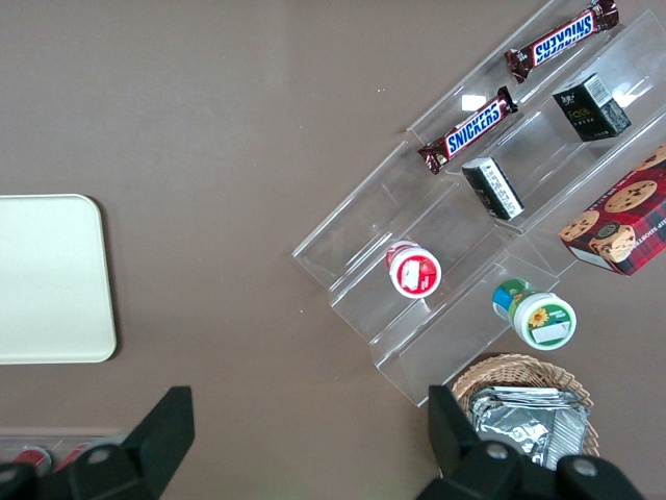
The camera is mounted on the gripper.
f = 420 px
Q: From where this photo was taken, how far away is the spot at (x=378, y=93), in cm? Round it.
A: It's about 57 cm away.
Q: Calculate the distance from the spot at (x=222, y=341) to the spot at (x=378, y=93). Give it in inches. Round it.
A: ~17 in
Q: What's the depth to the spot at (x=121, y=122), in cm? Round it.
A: Depth: 59 cm.
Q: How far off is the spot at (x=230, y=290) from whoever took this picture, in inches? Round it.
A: Close to 25 in.
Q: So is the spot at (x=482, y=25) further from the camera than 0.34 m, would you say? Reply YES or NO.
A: YES
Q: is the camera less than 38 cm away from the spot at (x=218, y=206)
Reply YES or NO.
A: NO
